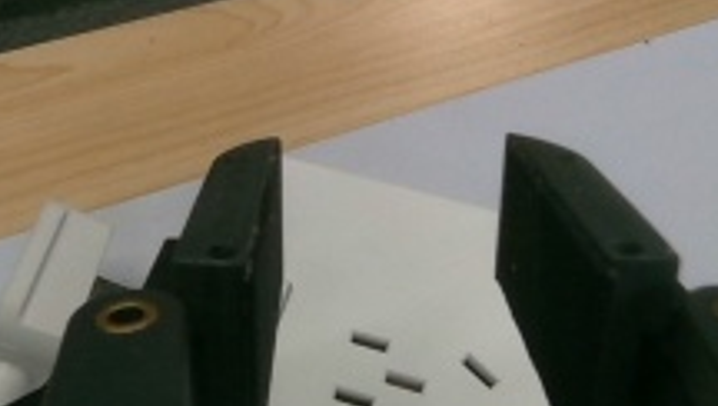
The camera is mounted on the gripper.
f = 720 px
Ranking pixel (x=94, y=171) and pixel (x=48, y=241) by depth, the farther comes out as pixel (x=94, y=171).
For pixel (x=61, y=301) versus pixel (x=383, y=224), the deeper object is pixel (x=383, y=224).
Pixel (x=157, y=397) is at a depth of 2.4 inches.
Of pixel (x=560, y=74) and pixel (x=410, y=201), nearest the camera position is pixel (x=410, y=201).
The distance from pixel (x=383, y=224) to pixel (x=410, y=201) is 0.4 inches.
